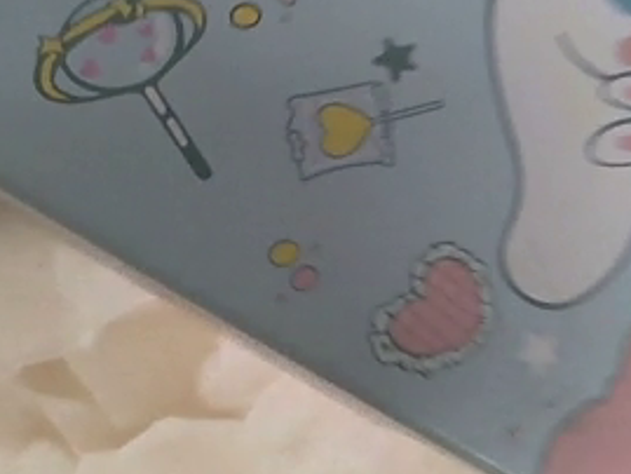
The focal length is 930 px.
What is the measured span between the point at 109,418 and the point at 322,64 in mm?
96

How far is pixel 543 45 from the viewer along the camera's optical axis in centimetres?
13.3

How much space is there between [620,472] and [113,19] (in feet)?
0.315

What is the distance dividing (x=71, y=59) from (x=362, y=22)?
0.127 ft

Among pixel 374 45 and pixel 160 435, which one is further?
pixel 160 435

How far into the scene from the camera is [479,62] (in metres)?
0.130

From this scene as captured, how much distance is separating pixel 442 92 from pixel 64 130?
51 millimetres

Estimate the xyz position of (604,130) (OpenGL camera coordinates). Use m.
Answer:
(0.042, 0.016, -0.137)

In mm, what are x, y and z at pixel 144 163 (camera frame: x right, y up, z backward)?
(-21, 9, -113)

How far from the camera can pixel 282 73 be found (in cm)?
11.9

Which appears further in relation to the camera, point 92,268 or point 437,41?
point 92,268

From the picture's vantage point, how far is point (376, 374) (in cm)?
12.4

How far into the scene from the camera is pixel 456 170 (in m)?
0.128

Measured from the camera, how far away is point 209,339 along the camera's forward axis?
19.2 centimetres

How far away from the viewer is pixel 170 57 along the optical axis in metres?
0.114

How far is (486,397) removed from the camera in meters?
0.130

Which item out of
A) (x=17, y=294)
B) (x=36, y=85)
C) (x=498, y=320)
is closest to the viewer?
(x=36, y=85)

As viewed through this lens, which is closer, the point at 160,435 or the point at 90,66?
the point at 90,66

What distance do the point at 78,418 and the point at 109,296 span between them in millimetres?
25

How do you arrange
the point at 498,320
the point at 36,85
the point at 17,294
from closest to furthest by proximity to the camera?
the point at 36,85, the point at 498,320, the point at 17,294

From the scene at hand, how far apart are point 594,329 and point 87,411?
0.100m

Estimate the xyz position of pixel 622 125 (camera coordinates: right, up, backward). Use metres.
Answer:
(0.046, 0.017, -0.138)

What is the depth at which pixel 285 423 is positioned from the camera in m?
0.198
